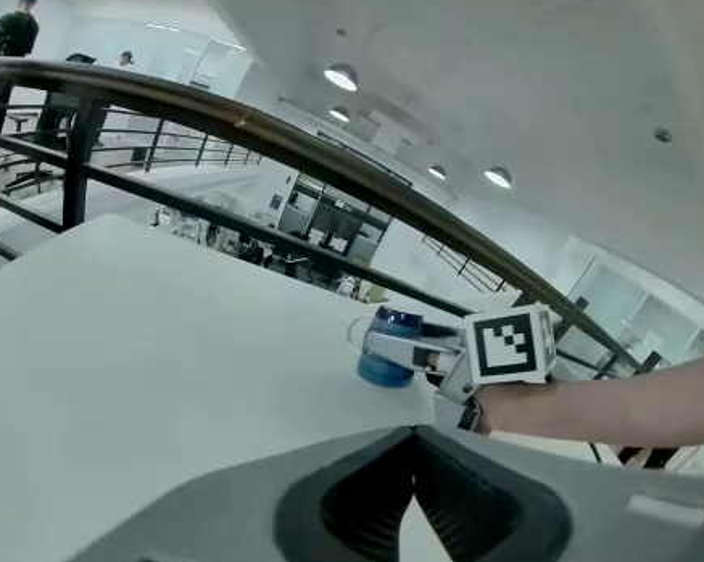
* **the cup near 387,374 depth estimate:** 28 centimetres.
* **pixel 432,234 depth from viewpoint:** 59 centimetres.
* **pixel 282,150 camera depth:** 49 centimetres.
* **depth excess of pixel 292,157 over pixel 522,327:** 33 centimetres.
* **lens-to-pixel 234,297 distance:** 36 centimetres.
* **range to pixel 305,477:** 6 centimetres.
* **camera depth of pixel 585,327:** 80 centimetres.
